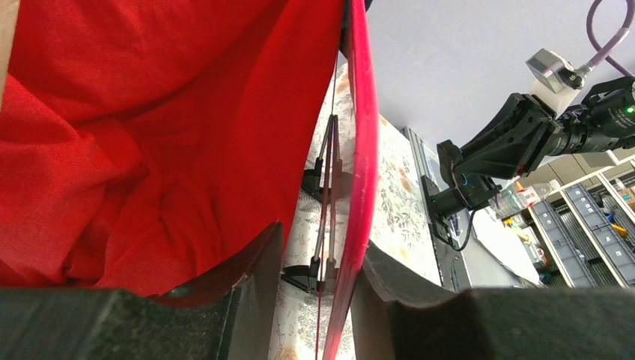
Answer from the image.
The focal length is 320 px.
Please report the distance between the lens and point <261, 112>. 24.8 centimetres
Please report the distance between the lens and point <437, 104>. 96.3 centimetres
Please report the distance between the lens and point <413, 43>. 83.1 centimetres
